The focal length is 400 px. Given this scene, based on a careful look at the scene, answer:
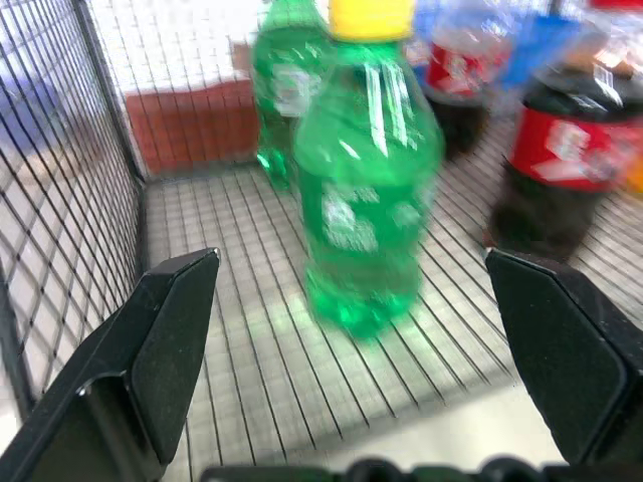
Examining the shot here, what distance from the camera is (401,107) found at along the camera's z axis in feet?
0.457

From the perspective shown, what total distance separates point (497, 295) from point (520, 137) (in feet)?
0.439

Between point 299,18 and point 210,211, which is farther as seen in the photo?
point 210,211

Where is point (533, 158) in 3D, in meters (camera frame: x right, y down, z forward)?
(0.105, -0.042, 0.194)

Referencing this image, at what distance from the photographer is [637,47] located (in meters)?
0.171

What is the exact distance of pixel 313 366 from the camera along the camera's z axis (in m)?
0.197

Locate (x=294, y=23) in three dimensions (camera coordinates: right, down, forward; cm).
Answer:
(-1.6, -13.8, 24.8)

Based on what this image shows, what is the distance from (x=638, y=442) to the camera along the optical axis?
0.059 m

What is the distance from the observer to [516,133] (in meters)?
0.199

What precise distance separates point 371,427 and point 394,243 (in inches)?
3.21

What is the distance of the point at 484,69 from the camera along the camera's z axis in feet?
0.972

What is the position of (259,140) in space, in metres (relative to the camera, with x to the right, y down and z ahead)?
(-0.045, -0.076, 0.295)

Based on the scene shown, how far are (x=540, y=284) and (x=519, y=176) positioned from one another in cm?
14.4

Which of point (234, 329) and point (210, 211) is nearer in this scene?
point (234, 329)

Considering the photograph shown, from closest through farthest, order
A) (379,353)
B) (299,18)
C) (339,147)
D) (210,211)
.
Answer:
(339,147) → (379,353) → (299,18) → (210,211)

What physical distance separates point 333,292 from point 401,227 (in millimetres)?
49

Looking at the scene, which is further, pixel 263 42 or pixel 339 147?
pixel 263 42

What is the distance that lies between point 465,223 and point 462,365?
0.392ft

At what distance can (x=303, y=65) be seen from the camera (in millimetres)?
254

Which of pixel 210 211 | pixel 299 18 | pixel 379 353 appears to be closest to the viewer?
pixel 379 353

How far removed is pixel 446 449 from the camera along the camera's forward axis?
0.539ft

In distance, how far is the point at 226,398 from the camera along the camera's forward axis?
185 millimetres

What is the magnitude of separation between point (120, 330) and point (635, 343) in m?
0.082
